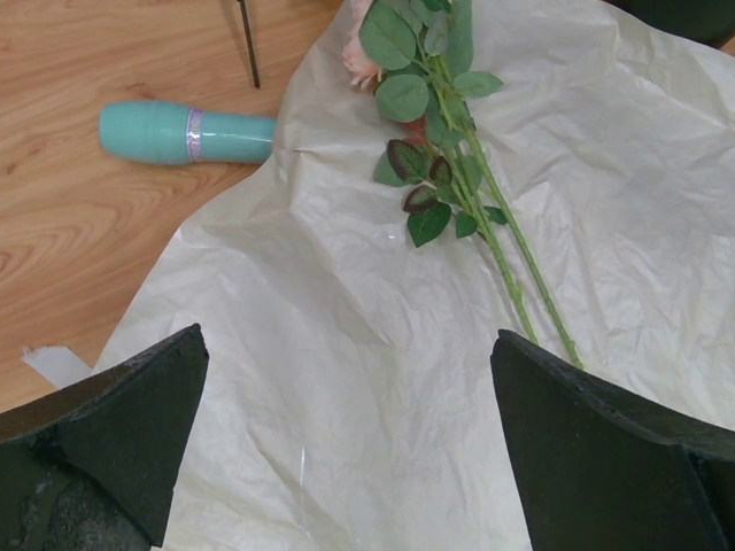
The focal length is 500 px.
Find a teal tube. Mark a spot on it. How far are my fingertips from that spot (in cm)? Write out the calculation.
Where the fingertips would meet: pixel (348, 338), depth ≈ 14.9 cm
Teal tube: pixel (184, 131), depth ≈ 33.9 cm
Ahead = object depth − fingertip depth = 33.9 − 14.9 = 19.0 cm
Right of the fingertips ≈ -11.4 cm
Down from the fingertips ≈ -12.0 cm
Distance = √(ahead² + right² + down²) = √(19.0² + (-11.4)² + (-12.0)²) = 25.2 cm
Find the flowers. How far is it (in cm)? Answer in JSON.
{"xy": [397, 96], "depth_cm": 32.6}
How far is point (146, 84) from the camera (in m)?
0.384
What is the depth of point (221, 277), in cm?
30.5
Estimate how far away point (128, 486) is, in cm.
9.6
